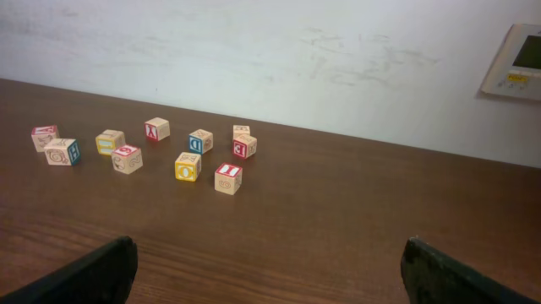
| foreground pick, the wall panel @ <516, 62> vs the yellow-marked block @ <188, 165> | the yellow-marked block |
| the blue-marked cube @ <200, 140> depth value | 46 cm |
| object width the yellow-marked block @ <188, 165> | 4 cm |
